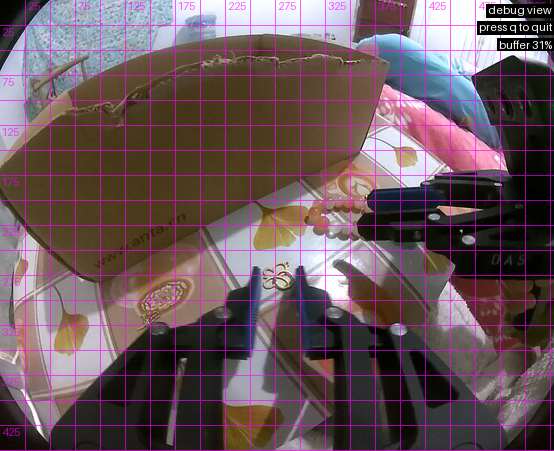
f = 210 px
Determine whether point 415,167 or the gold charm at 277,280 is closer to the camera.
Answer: the gold charm at 277,280
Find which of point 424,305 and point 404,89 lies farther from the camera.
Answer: point 404,89
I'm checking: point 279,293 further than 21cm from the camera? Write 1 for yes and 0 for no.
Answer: 0
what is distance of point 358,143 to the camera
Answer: 21cm
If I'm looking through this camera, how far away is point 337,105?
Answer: 14cm
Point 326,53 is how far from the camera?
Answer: 18cm
